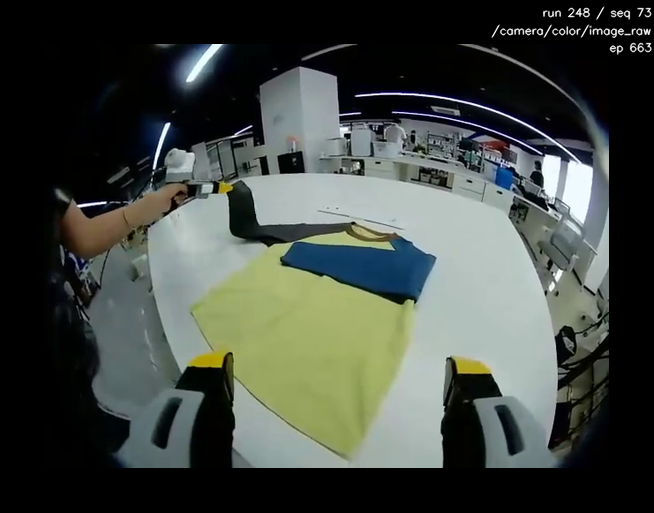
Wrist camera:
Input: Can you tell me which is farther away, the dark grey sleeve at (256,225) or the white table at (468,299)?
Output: dark grey sleeve
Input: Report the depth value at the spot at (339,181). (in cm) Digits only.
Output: 93.8
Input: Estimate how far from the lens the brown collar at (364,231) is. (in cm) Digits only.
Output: 46.2
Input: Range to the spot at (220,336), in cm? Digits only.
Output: 24.6
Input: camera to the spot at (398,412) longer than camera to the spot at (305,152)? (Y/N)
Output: N
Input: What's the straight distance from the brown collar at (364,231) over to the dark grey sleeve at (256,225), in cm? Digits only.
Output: 29.6
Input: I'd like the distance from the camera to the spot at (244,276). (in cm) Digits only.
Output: 36.1
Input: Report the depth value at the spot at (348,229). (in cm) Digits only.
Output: 47.0
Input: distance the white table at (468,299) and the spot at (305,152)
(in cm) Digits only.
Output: 292.2
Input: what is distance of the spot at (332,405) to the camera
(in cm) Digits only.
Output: 17.0
